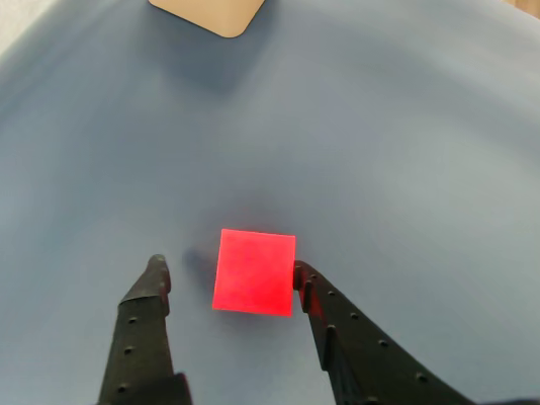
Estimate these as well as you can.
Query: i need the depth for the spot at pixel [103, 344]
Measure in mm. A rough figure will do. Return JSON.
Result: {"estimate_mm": 136}
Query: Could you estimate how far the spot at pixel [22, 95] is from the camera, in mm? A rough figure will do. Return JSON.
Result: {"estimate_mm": 153}
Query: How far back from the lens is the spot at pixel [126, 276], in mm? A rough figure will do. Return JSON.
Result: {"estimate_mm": 143}
